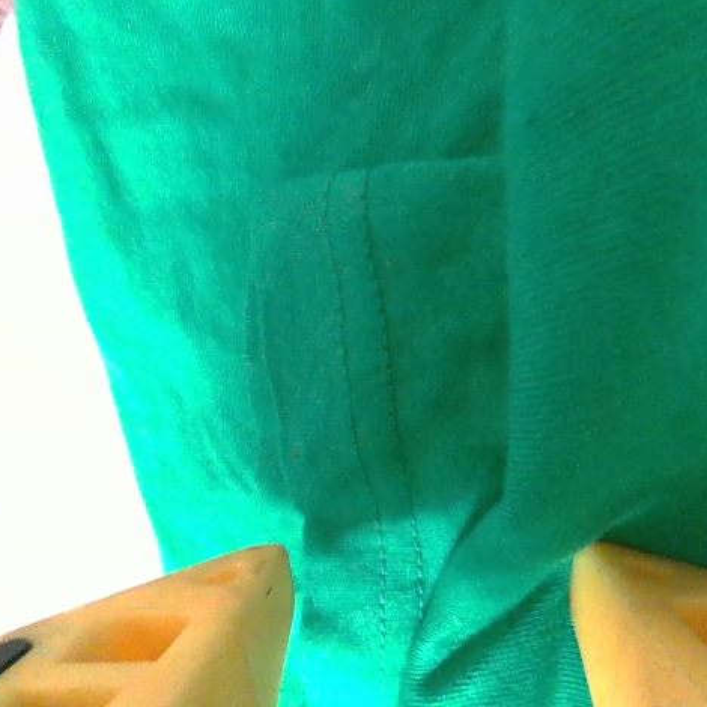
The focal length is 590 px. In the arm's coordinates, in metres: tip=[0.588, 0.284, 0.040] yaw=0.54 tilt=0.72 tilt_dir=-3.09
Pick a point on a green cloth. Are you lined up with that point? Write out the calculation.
Green cloth: at (474, 282)
Spot straight below the gripper: (441, 564)
Error right in the image ≈ 0.004 m
Error up in the image ≈ 0.045 m
Image right, in the arm's axes = (cos(yaw), sin(yaw)) = (cos(0.54), sin(0.54)) = (0.858, 0.514)
Image up, in the arm's axes = (-sin(yaw), cos(yaw)) = (-0.514, 0.858)
Move = error right * image right + error up * image up = 0.004 * (0.858, 0.514) + 0.045 * (-0.514, 0.858) = (-0.020, 0.041) m
Goal = tip + move = (0.588, 0.284) + (-0.020, 0.041) = (0.568, 0.325) m
Distance to move = sqrt((-0.020)^2 + 0.041^2) = 0.046 m
Lined up (within 0.02 m)? 0.046 >= 0.02, so no
